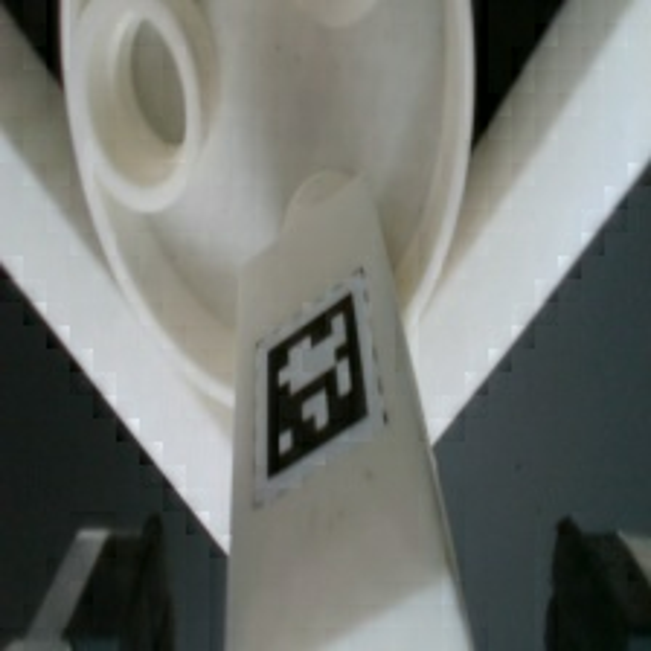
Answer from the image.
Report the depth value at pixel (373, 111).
13.2 cm.
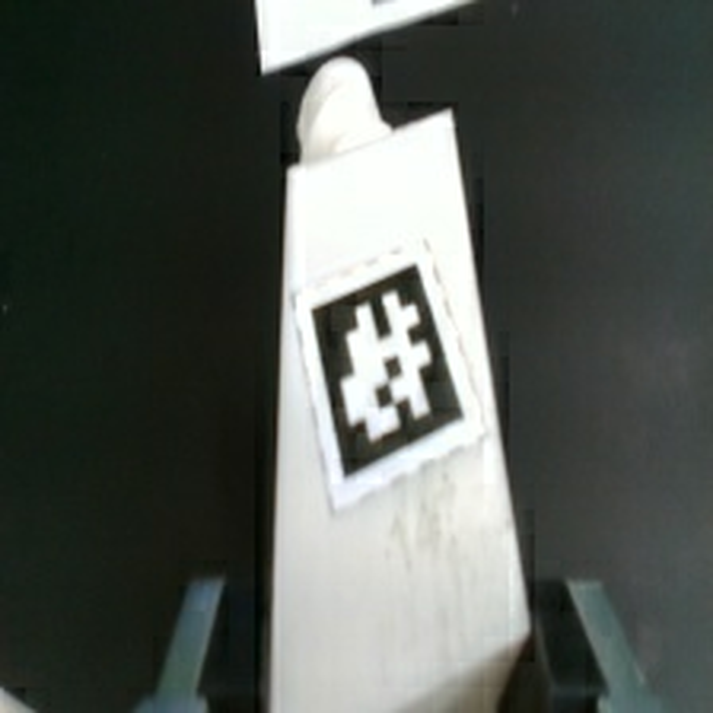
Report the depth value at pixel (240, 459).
15.9 cm.
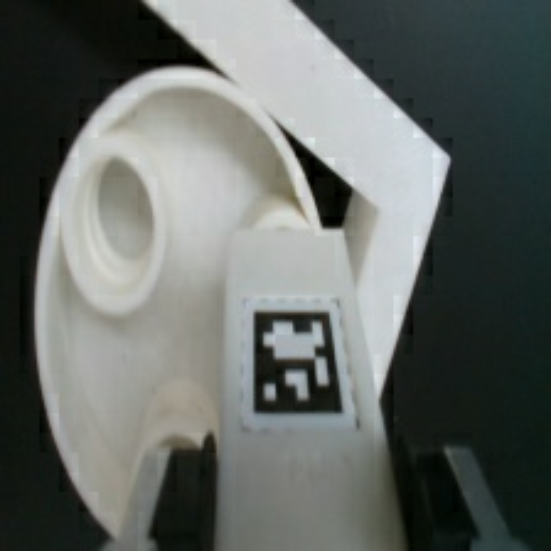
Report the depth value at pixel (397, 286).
14.5 cm.
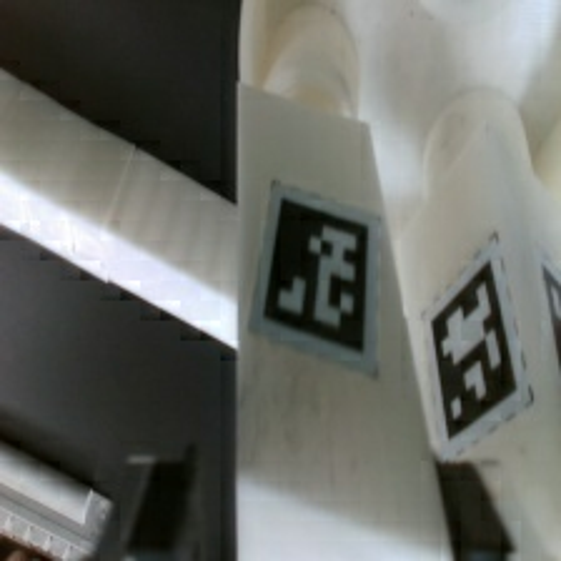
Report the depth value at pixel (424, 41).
12.6 cm.
